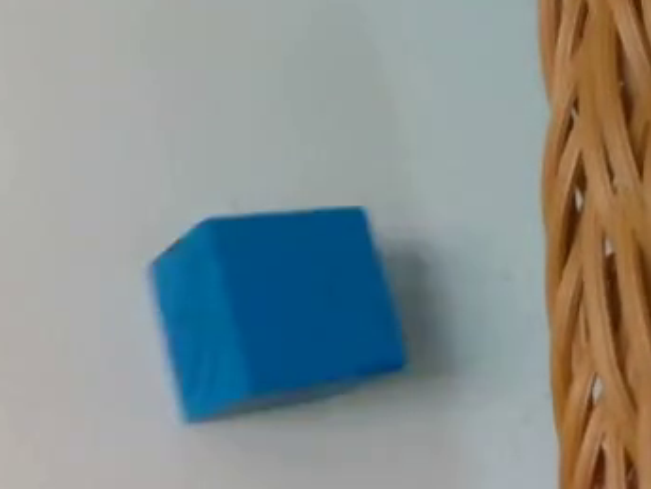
Estimate depth: the blue cube at [278, 312]. (Unit: centimetres) Roughly is fine. -> roughly 32 centimetres
What's the depth to pixel [346, 471], in centimetres? Roughly is fine. -> roughly 37 centimetres
Let me know the depth of pixel [382, 299]. (Unit: centimetres) Roughly is fine. -> roughly 34 centimetres
Tell me how far it is between pixel [580, 216] and the blue cube at [278, 312]. (Unit: centimetres) Roughly is fine. -> roughly 19 centimetres
Estimate the camera's range to pixel [104, 138]. (Unit: centimetres) Roughly is fine. -> roughly 37 centimetres
Tell me if pixel [582, 278] is farther away than pixel [180, 38]. -> nope
Could you estimate how far pixel [580, 216] is from the camera, in centimetres? Roughly is fine. -> roughly 14 centimetres
For this image, determine the depth of pixel [48, 357]. (Unit: centimetres) Roughly is fine. -> roughly 34 centimetres
